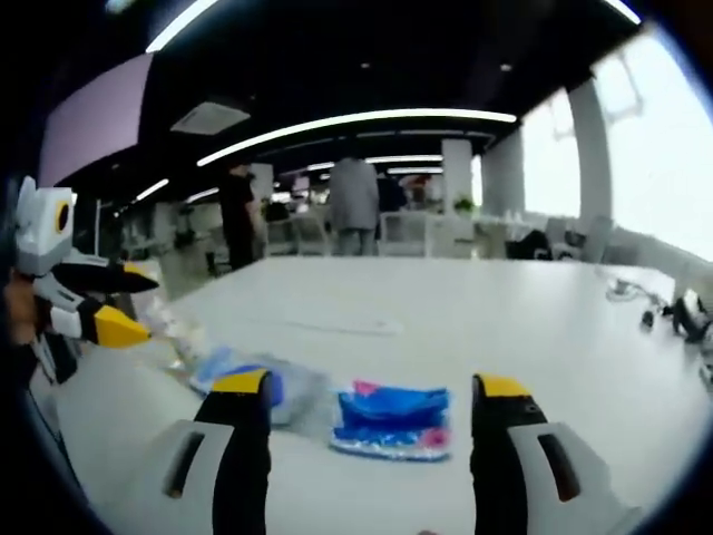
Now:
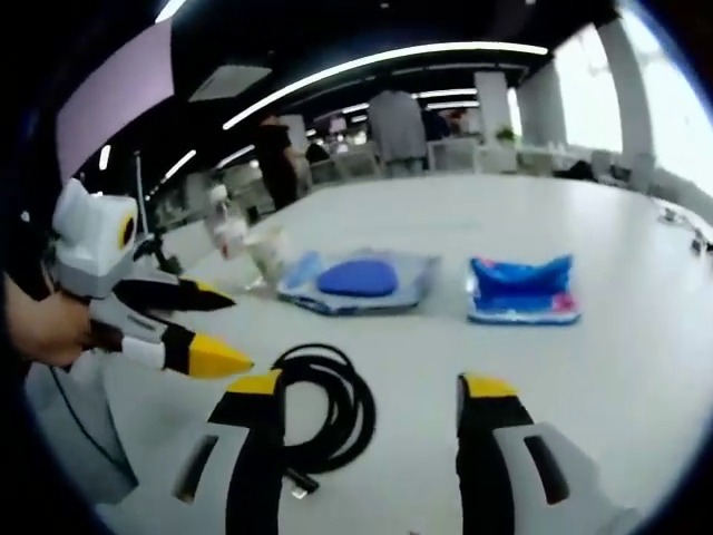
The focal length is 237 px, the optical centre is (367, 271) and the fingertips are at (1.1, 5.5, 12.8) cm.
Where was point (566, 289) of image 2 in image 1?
[441, 424]
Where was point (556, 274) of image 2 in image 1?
[429, 413]
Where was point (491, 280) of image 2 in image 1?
[355, 413]
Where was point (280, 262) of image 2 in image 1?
[194, 355]
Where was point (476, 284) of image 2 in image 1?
[340, 415]
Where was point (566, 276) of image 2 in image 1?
[441, 414]
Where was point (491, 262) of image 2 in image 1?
[371, 386]
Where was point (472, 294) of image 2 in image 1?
[335, 425]
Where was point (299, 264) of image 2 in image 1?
[211, 359]
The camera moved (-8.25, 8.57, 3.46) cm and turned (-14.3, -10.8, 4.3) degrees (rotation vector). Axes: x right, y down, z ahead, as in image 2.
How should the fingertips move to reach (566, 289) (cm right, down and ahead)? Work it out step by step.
Same point in image 1: (441, 424)
Lens distortion: too large to triangulate
Estimated depth ≈ 19.2 cm
Right of the camera ≈ 21.9 cm
Down from the camera ≈ 1.9 cm
Offset = (right, down, depth) - fingertips = (21.9, 1.9, 19.2) - (1.1, 5.5, 12.8) = (20.8, -3.6, 6.4) cm
Would closing now pinch that exact spot? no
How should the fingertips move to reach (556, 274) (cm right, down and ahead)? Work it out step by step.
Same point in image 1: (429, 413)
Lens distortion: too large to triangulate
Estimated depth ≈ 19.2 cm
Right of the camera ≈ 20.0 cm
Down from the camera ≈ 0.3 cm
Offset = (right, down, depth) - fingertips = (20.0, 0.3, 19.2) - (1.1, 5.5, 12.8) = (18.9, -5.2, 6.4) cm
Would closing now pinch that exact spot? no
